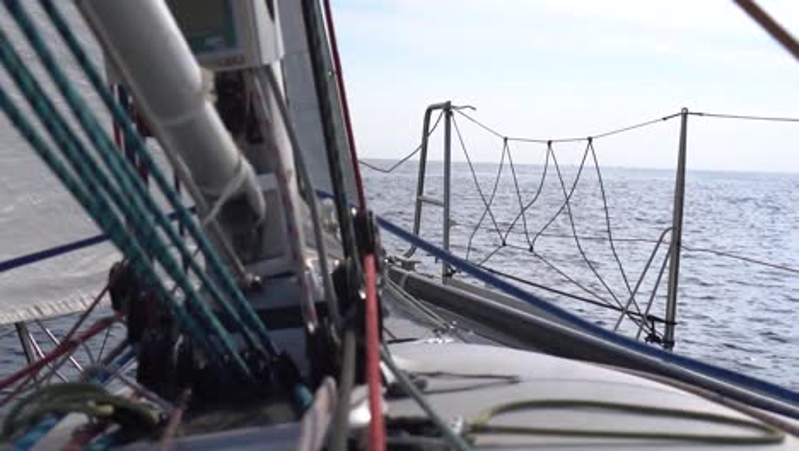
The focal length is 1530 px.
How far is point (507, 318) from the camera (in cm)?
289.3
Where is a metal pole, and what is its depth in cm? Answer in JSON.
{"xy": [676, 236], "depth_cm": 387.1}
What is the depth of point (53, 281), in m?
3.340
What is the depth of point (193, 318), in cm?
197.4
